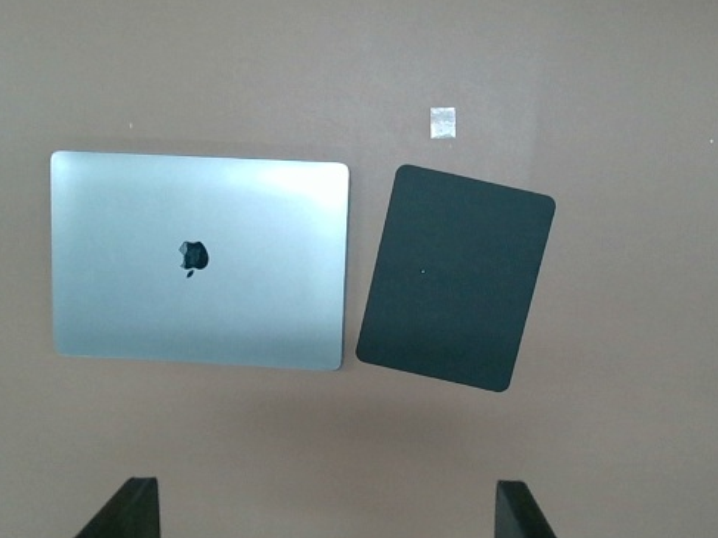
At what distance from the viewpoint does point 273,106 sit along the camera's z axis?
0.569 meters

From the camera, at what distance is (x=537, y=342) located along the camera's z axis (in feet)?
1.904

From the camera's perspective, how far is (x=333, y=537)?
24.07 inches

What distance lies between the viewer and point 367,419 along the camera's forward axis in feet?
1.956

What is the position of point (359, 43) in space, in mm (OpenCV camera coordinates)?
(0, -220, 559)

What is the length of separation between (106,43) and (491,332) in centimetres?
48.2

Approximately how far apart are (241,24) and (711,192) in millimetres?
492

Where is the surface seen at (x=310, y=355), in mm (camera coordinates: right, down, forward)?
(-49, 89, 582)

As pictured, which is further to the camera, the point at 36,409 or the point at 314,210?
the point at 36,409

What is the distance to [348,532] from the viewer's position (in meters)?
0.610

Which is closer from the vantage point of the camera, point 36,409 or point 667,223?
point 667,223

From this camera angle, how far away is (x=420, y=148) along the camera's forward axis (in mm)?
567

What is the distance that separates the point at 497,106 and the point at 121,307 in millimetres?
428

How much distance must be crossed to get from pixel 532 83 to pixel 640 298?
24.1 cm

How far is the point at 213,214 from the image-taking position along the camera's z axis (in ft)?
1.871

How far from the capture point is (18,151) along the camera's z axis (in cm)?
58.5

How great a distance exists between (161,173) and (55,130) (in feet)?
0.400

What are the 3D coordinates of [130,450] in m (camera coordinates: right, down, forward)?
(-0.246, 0.195, 0.612)

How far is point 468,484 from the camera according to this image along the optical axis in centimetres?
59.8

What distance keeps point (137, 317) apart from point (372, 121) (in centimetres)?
31.0
